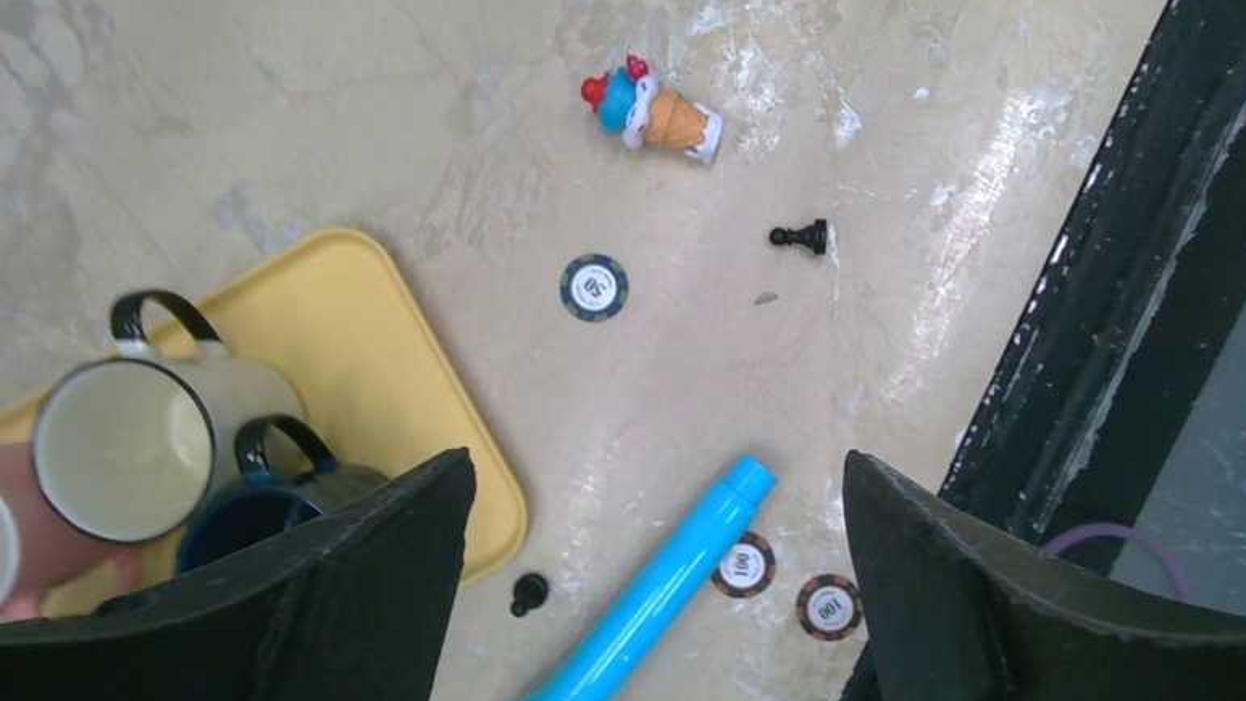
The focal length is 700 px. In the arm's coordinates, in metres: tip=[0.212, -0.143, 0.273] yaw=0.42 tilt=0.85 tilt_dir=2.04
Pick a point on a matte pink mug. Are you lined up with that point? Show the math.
Matte pink mug: at (49, 554)
Spot straight below the gripper: (700, 395)
Gap right in the picture ≈ -0.301 m
Gap up in the picture ≈ -0.073 m
Picture right, in the arm's axes = (cos(yaw), sin(yaw)) = (cos(0.42), sin(0.42)) = (0.913, 0.408)
Picture up, in the arm's axes = (-sin(yaw), cos(yaw)) = (-0.408, 0.913)
Move = gap right × picture right + gap up × picture up = -0.301 × (0.913, 0.408) + (-0.073) × (-0.408, 0.913) = (-0.245, -0.189) m
New position = tip + move = (0.212, -0.143) + (-0.245, -0.189) = (-0.033, -0.332) m
Distance to move = √((-0.245)² + (-0.189)²) = 0.309 m
Lined up (within 0.02 m)? 0.309 ≥ 0.02, so no
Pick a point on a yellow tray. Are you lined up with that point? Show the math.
Yellow tray: at (320, 314)
Spot straight below the gripper: (700, 395)
Gap right in the picture ≈ -0.224 m
Gap up in the picture ≈ 0.045 m
Picture right, in the arm's axes = (cos(yaw), sin(yaw)) = (cos(0.42), sin(0.42)) = (0.913, 0.408)
Picture up, in the arm's axes = (-sin(yaw), cos(yaw)) = (-0.408, 0.913)
Move = gap right × picture right + gap up × picture up = -0.224 × (0.913, 0.408) + 0.045 × (-0.408, 0.913) = (-0.223, -0.050) m
New position = tip + move = (0.212, -0.143) + (-0.223, -0.050) = (-0.011, -0.193) m
Distance to move = √((-0.223)² + (-0.050)²) = 0.229 m
Lined up (within 0.02 m)? 0.229 ≥ 0.02, so no
